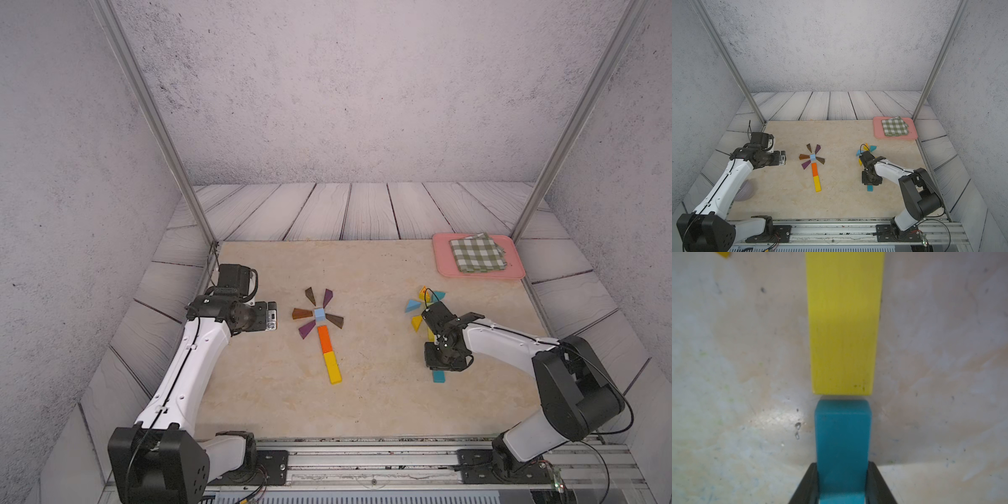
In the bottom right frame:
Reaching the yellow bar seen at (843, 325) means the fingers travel 0 cm to the left, 8 cm up and 0 cm forward.
